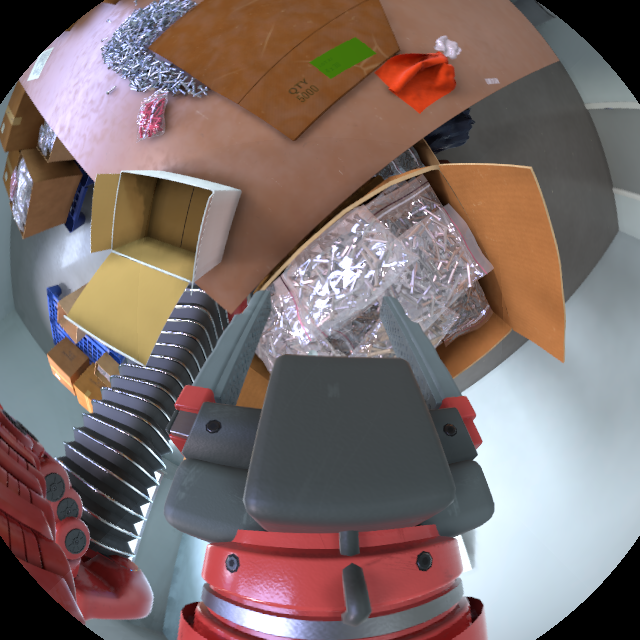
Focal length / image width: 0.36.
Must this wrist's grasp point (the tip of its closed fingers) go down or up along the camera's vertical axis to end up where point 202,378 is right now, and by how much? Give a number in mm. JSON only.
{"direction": "down", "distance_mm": 36}

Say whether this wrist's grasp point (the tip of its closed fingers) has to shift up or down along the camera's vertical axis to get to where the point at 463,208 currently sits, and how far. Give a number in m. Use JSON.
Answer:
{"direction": "up", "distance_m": 0.120}

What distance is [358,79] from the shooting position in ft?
0.796

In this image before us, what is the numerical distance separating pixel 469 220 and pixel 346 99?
29.6cm

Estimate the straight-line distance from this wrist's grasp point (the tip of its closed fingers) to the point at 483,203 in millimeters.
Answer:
199

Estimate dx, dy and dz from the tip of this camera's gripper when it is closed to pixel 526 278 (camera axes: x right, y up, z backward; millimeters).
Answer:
(236, 36, -25)

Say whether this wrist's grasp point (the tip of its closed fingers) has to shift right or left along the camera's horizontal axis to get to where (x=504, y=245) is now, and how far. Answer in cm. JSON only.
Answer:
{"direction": "right", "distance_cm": 20.4}

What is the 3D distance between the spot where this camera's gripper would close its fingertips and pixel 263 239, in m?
0.296

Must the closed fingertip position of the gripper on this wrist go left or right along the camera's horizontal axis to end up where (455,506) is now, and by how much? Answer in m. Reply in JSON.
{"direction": "right", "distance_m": 0.026}

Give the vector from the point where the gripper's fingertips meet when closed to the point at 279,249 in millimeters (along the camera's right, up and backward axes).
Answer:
(-80, 119, -248)

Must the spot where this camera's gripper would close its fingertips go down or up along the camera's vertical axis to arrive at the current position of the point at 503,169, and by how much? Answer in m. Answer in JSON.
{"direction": "up", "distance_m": 0.113}

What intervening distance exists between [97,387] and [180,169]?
2.253 metres

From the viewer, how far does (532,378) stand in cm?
121.5

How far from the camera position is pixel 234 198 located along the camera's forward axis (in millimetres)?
343

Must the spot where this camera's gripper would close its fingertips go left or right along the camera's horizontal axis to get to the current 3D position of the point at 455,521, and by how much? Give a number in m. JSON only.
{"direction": "right", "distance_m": 0.026}

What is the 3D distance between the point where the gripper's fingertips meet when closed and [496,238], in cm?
21.6

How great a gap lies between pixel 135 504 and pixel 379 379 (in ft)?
2.475

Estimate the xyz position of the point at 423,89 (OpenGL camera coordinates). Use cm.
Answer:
(18.9, 42.2, -24.3)

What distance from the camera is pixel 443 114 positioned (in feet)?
0.875

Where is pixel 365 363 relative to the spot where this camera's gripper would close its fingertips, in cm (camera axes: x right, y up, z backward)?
(0.5, -2.1, 11.9)
